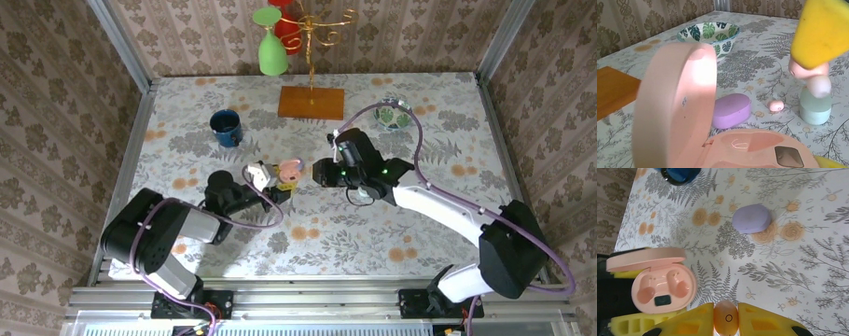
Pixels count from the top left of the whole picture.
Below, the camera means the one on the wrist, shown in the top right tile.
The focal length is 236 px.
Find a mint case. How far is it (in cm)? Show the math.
Location: (815, 108)
Edge pixels: (798, 103), (830, 112)
Size in pixels = sqrt((830 - 798)^2 + (112 - 103)^2) = 33 px
Actual size ≈ 4.1 cm
Depth = focal length * actual size / size in pixels = 236 * 4.1 / 33 = 29.3 cm
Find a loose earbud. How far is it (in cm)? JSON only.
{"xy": [775, 105], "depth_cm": 32.3}
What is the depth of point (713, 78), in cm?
9.8
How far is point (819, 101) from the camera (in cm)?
30.1
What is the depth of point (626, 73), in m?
0.44
